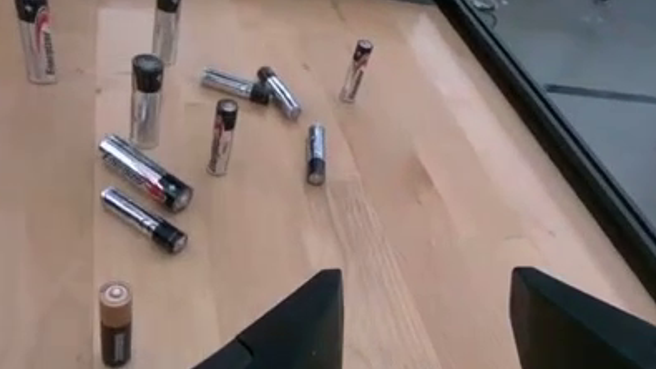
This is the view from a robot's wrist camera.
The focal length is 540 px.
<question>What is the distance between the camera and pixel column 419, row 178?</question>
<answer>Around 33.1 centimeters.</answer>
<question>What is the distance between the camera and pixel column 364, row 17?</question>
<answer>Around 46.8 centimeters.</answer>
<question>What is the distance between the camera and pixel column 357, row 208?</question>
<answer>Around 29.8 centimeters.</answer>
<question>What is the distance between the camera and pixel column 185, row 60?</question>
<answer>Around 35.3 centimeters.</answer>
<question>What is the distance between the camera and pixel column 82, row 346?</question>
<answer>Around 20.7 centimeters.</answer>
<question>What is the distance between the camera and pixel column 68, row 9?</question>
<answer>Around 36.0 centimeters.</answer>
